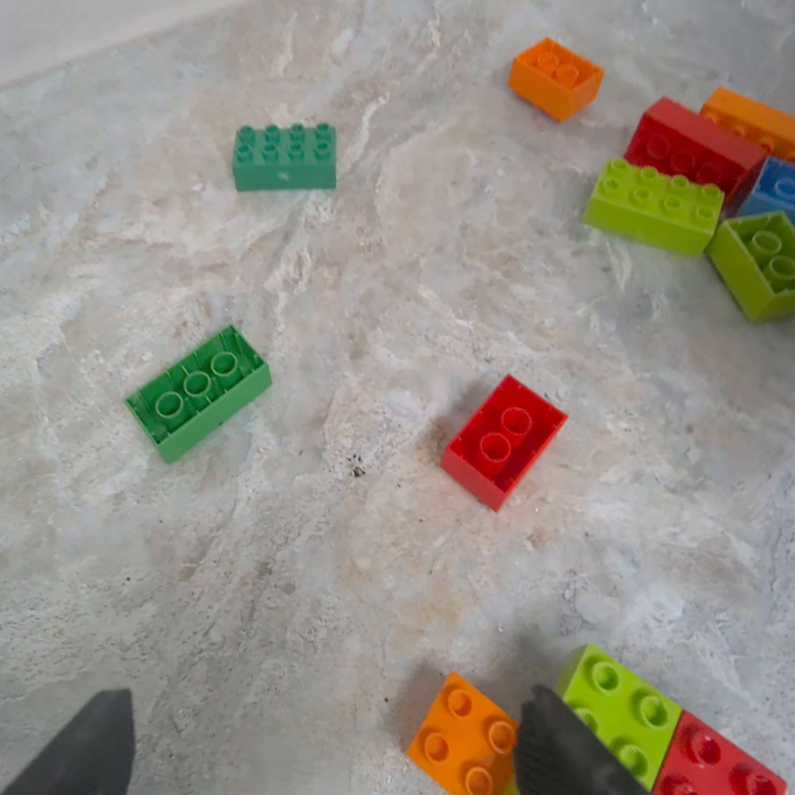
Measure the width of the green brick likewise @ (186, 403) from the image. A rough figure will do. roughly 4 cm
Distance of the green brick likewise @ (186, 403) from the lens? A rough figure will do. The green brick likewise @ (186, 403) sits about 27 cm away.
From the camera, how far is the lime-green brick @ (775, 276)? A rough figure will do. It's about 28 cm away.
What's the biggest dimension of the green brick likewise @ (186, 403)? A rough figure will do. Roughly 6 cm at its longest.
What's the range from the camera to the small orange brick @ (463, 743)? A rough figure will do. Around 20 cm.
